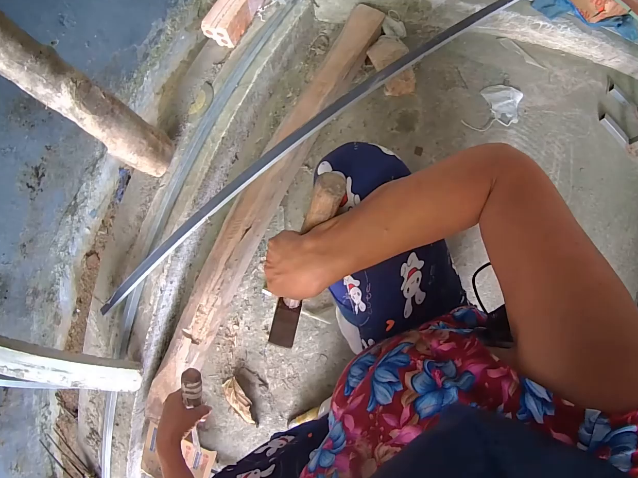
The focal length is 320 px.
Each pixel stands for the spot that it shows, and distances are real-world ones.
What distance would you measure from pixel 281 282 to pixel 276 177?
33.7 cm

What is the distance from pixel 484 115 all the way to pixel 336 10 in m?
0.47

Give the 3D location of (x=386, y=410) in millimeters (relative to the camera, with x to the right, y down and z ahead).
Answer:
(55, 151, 246)

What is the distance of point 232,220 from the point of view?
2.039 feet

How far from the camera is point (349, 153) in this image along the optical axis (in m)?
0.33

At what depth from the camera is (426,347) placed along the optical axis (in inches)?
10.60

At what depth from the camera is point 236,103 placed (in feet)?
1.97

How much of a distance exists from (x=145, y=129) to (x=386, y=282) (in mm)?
485

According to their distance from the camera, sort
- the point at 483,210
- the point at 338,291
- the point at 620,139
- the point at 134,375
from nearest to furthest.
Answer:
the point at 483,210 → the point at 338,291 → the point at 134,375 → the point at 620,139

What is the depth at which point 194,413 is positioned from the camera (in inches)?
16.60

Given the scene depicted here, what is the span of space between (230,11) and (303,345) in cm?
74.8

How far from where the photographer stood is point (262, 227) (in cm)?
65.2

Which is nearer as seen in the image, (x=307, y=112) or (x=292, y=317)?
(x=292, y=317)

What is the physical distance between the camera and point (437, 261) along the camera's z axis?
368 mm

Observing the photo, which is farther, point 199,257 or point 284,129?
point 199,257

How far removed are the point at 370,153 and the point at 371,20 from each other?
19.64 inches

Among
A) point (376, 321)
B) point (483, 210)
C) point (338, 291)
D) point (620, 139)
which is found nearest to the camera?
point (483, 210)

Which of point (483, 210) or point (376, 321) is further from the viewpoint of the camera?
point (376, 321)

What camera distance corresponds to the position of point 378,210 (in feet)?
0.95

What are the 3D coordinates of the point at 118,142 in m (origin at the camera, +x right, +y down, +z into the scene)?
(-0.362, -0.160, 0.466)

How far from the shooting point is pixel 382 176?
0.32 m

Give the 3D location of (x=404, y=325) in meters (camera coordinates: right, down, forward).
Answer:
(0.110, 0.114, 0.395)

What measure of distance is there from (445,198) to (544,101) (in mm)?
707
